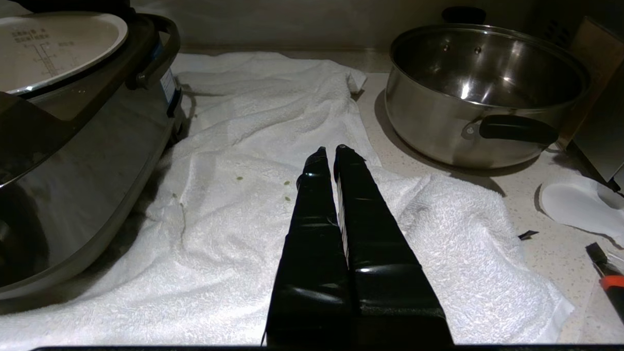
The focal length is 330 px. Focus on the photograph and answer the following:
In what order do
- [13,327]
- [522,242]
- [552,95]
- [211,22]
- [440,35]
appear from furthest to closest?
1. [211,22]
2. [440,35]
3. [552,95]
4. [522,242]
5. [13,327]

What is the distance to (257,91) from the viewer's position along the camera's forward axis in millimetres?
546

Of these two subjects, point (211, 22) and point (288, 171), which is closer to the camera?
point (288, 171)

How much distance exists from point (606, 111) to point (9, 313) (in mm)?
689

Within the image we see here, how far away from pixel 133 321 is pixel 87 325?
0.039 metres

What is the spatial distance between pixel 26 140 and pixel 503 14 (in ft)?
2.322

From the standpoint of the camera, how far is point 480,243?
288 mm

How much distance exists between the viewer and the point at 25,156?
22.5 centimetres

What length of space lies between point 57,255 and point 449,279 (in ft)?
1.060

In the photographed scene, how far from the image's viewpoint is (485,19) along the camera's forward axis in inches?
23.64

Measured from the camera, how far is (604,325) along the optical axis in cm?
31.2

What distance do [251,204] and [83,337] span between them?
196 mm

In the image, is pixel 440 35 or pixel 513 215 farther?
pixel 440 35

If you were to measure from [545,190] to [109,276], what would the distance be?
52.4 centimetres

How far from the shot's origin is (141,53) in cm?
34.8

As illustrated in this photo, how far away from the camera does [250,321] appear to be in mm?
300

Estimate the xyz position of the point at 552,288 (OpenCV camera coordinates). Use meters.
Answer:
(0.219, 0.103, 0.299)

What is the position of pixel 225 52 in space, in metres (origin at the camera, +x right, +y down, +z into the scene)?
(-0.174, -0.247, 0.665)

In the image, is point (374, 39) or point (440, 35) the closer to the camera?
point (440, 35)

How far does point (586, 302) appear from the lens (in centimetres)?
32.8

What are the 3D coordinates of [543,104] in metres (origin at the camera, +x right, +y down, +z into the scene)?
(0.331, -0.101, 0.467)

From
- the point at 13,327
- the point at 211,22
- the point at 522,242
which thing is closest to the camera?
the point at 13,327

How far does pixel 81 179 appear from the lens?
0.269 m
